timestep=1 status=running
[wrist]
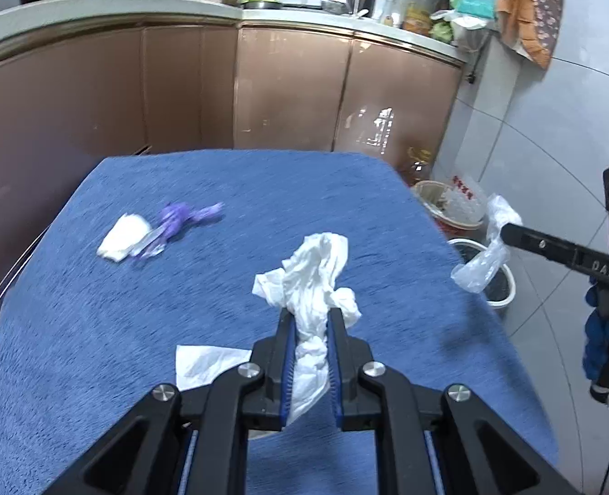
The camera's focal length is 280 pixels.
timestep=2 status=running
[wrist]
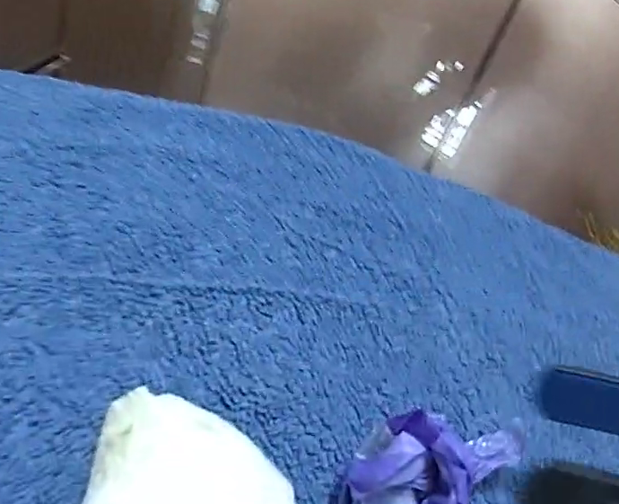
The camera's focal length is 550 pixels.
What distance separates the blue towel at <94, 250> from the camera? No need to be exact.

~180mm

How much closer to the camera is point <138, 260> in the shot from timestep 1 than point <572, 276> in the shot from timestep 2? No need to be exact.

66mm

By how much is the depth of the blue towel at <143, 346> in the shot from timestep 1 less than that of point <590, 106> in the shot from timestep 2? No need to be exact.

723mm

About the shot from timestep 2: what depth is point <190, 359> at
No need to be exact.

~162mm

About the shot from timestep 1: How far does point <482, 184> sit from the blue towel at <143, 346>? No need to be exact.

~1142mm

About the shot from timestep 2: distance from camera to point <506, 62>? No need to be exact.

~923mm

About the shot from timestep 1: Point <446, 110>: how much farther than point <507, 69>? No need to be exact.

~316mm

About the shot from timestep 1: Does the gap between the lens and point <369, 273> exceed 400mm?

No

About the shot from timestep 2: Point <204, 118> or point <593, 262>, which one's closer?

Point <204, 118>

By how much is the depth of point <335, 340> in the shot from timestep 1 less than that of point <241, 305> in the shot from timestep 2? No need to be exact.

96mm

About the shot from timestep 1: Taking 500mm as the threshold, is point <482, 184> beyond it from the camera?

Yes

